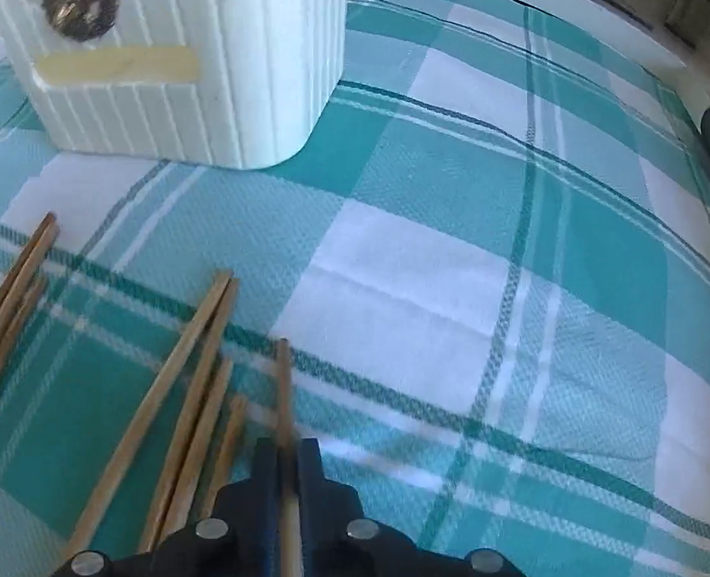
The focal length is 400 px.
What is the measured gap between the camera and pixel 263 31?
119 millimetres

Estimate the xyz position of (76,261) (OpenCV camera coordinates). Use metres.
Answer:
(-0.118, -0.016, 0.143)

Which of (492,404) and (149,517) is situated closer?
(149,517)

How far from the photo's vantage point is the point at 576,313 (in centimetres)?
16.0

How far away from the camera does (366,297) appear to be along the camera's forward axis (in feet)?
0.49

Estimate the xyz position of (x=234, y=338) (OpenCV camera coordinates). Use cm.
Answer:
(-4.2, 1.7, 13.5)

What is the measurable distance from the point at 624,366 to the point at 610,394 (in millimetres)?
18

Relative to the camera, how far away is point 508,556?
0.11 meters

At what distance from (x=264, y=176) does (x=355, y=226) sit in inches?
1.93

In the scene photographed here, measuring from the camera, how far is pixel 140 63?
126 mm

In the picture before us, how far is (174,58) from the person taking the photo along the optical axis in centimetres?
12.4

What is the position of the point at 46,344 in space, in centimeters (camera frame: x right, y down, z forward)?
(-12.1, 1.9, 12.3)

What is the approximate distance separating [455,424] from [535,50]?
35.8 centimetres

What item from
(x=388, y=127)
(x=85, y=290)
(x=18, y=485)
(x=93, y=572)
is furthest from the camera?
(x=388, y=127)

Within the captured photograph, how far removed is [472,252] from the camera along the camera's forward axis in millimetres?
167

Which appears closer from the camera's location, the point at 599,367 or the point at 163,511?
the point at 163,511

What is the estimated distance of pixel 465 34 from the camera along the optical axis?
0.963 feet

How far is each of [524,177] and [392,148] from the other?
0.239 feet

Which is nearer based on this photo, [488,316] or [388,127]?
[488,316]

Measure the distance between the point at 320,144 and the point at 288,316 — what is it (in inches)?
3.76

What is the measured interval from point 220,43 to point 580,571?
23.1cm

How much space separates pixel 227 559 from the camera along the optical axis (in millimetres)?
64

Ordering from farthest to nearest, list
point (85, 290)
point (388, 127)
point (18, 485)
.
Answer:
1. point (388, 127)
2. point (85, 290)
3. point (18, 485)
